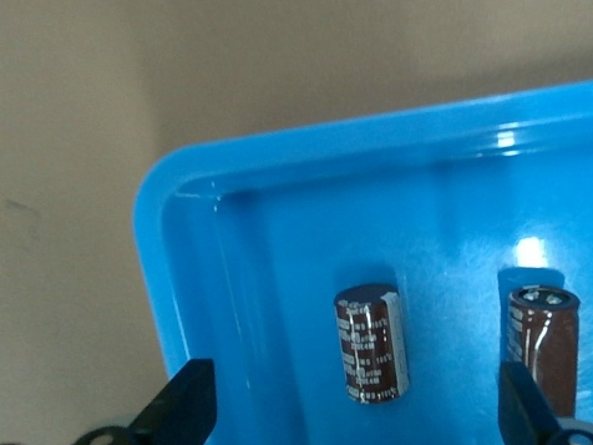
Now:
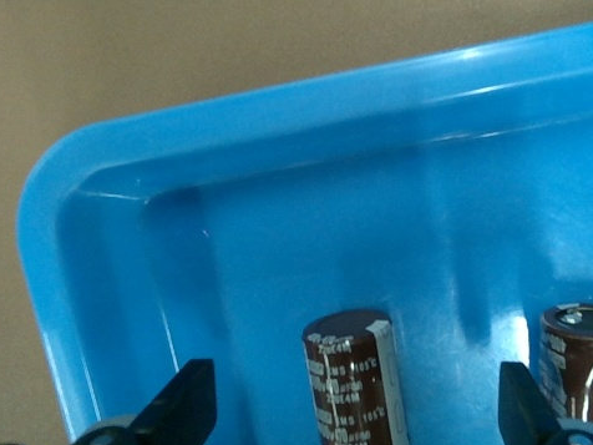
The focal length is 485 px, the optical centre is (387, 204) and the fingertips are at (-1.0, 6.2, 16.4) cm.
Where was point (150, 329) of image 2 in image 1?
[220, 291]
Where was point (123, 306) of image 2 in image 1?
[202, 274]
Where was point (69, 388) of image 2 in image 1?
[165, 330]
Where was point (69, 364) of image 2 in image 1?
[166, 314]
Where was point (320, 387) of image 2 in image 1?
[346, 337]
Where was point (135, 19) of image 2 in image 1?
[211, 60]
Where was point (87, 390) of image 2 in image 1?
[179, 332]
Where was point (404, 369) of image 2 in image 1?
[407, 328]
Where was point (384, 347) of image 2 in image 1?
[393, 312]
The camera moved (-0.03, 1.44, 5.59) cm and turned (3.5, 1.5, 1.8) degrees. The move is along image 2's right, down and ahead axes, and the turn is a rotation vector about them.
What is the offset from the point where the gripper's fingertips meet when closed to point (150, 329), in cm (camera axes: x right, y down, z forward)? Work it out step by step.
Match in image 1: (220, 291)
Lens distortion: small
Without the rotation = (220, 291) rotated by (-3.5, -1.5, -1.8) degrees = (207, 328)
Disparity in x = 207 − 150 = 57 px
Pixels from centre = 207 − 387 = -180 px
Depth = (focal length × move right − pixels from centre × move ahead) ÷ disparity = (485 × (-0.03) − (-180) × 5.59) ÷ 57 = (-14.55 − (-1006.2)) ÷ 57 = 991.65 ÷ 57 = 17.4 cm
Right of the camera ≈ -8.7 cm
Down from the camera ≈ 4.6 cm
Offset = (right, down, depth) − fingertips = (-8.7, 4.6, 17.4) − (-1.0, 6.2, 16.4) = (-7.7, -1.6, 1.0) cm
Between the fingers? no
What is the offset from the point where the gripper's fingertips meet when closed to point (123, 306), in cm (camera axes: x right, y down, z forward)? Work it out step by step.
Match in image 1: (202, 274)
Lens distortion: small
Without the rotation = (202, 274) rotated by (-3.5, -1.5, -1.8) degrees = (188, 312)
Disparity in x = 188 − 123 = 65 px
Pixels from centre = 188 − 387 = -199 px
Depth = (focal length × move right − pixels from centre × move ahead) ÷ disparity = (485 × (-0.03) − (-199) × 5.59) ÷ 65 = (-14.55 − (-1112.41)) ÷ 65 = 1097.86 ÷ 65 = 16.9 cm
Right of the camera = (x − centre x) × depth ÷ focal length = (123 − 387) × 16.9 ÷ 485 = -9.2 cm
Down from the camera = (y − centre y) × depth ÷ focal length = (306 − 204) × 16.9 ÷ 485 = 3.6 cm
Offset = (right, down, depth) − fingertips = (-9.2, 3.6, 16.9) − (-1.0, 6.2, 16.4) = (-8.2, -2.6, 0.5) cm
Between the fingers? no
